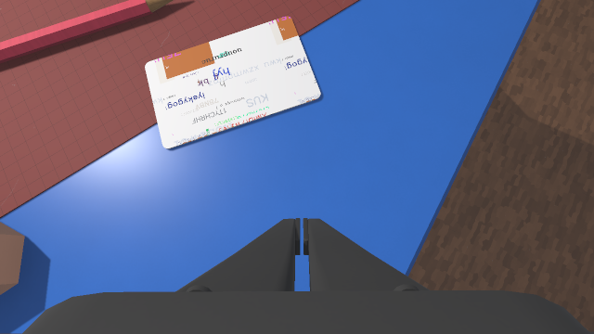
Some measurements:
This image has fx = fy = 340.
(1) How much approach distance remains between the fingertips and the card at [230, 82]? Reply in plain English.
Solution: 82 mm from the fingertips.
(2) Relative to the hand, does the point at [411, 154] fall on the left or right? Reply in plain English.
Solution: Right, I think.
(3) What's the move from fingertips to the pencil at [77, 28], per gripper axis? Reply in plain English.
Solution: The fingertips need to go 125 mm left, 69 mm up and 99 mm forward.
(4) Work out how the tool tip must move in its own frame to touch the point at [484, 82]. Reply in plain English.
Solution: Move 93 mm right, 42 mm up and 73 mm forward.
